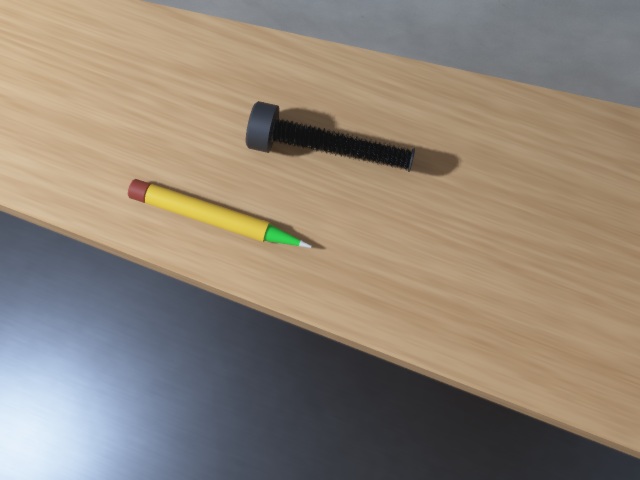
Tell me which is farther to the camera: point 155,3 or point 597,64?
point 155,3

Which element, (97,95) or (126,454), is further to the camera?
(126,454)

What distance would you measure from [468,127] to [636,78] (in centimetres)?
10.5

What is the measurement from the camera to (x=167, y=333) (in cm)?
135.4

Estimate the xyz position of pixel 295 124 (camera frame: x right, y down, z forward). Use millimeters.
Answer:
(-15, -72, 534)

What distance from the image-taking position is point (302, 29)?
565mm

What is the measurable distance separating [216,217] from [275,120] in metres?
0.071

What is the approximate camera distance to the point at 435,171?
549mm

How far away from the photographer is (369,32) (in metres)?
0.548

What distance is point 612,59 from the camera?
1.673 feet

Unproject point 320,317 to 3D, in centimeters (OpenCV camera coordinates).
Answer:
(0.0, 4.7, 52.5)

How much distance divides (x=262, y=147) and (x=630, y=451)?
0.290 m

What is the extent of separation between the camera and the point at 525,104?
0.560m

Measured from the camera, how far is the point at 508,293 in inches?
20.81

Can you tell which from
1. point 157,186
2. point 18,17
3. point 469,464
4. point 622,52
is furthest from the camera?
point 469,464

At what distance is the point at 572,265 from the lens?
0.533 m

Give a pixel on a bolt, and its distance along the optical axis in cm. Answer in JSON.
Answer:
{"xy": [319, 139], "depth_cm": 53.4}

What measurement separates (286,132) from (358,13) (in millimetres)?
85
